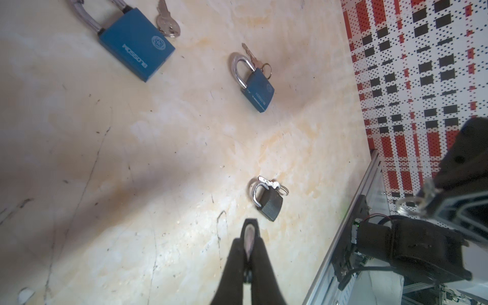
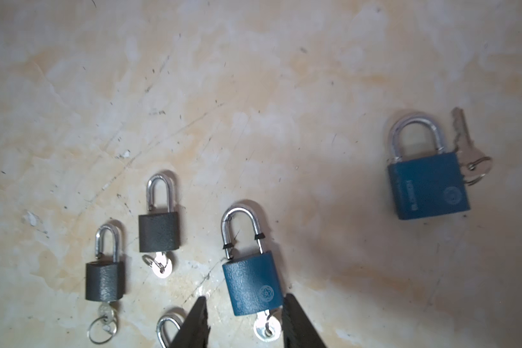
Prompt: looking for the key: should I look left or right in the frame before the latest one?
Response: left

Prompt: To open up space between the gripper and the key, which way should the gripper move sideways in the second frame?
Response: left

